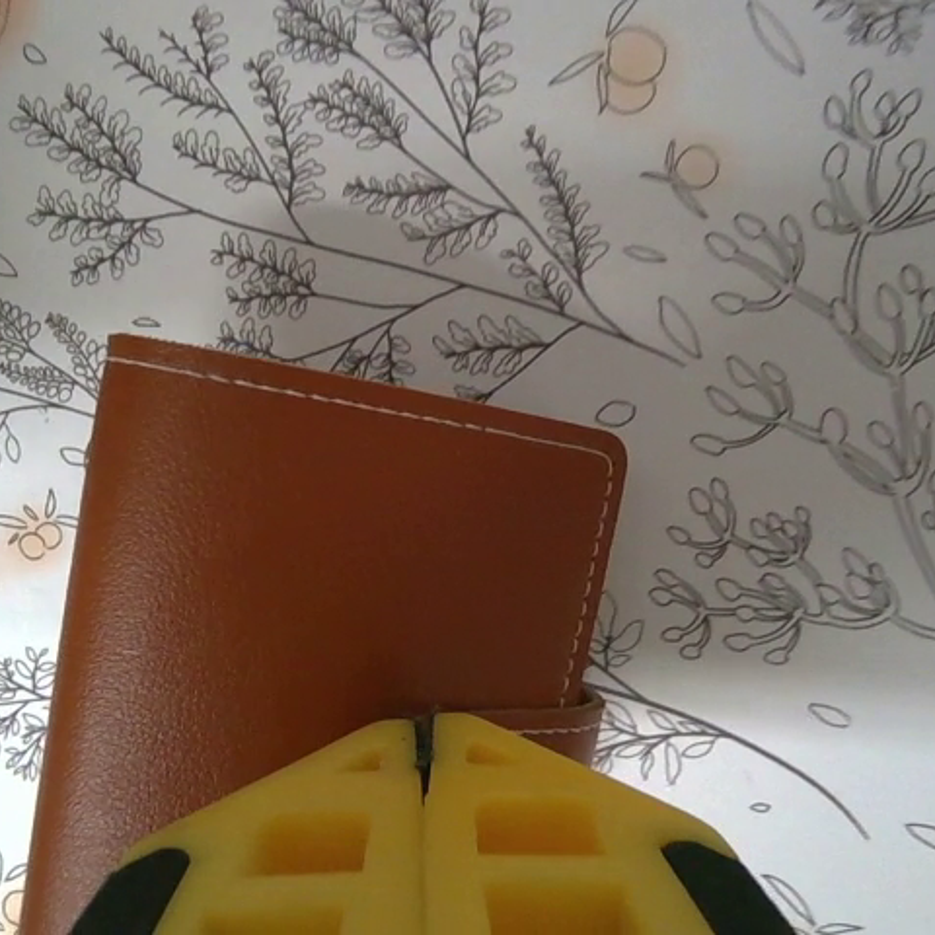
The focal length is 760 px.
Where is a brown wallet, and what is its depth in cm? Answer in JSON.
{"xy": [318, 556], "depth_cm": 9.6}
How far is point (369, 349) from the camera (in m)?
0.13
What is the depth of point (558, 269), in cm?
12.5
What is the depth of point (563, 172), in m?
0.12
